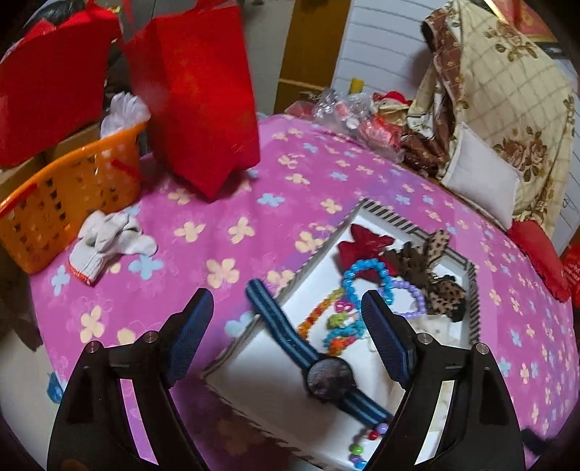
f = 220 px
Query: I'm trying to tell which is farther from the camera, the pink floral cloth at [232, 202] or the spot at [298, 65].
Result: The spot at [298, 65]
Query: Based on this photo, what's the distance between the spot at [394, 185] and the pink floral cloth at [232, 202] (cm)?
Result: 40.3cm
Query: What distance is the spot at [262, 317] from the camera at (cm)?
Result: 16.9cm
